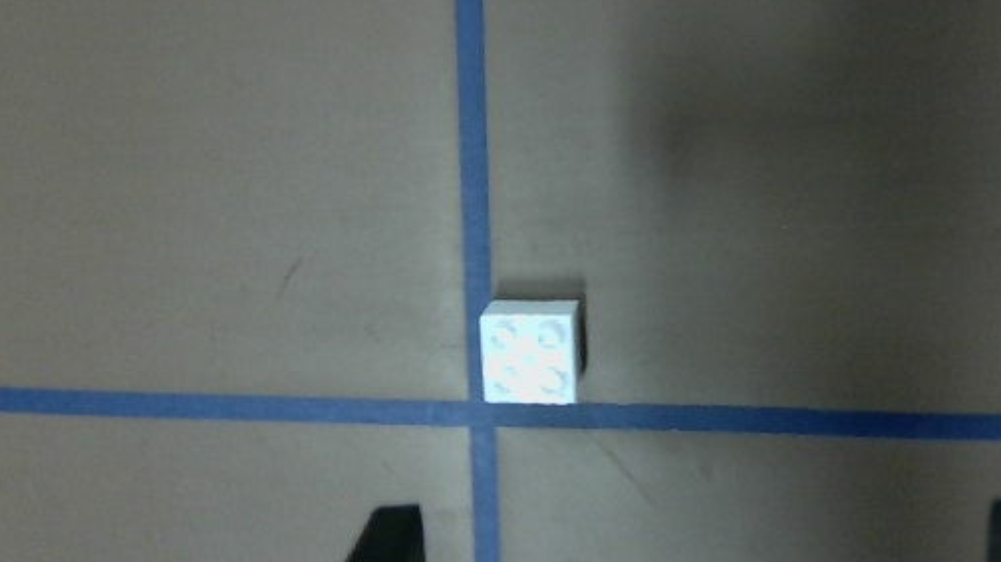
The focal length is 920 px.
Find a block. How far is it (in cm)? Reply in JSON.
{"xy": [529, 338], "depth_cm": 32.5}
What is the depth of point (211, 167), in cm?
33.8
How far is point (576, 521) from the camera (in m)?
0.352
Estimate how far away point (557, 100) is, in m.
0.326
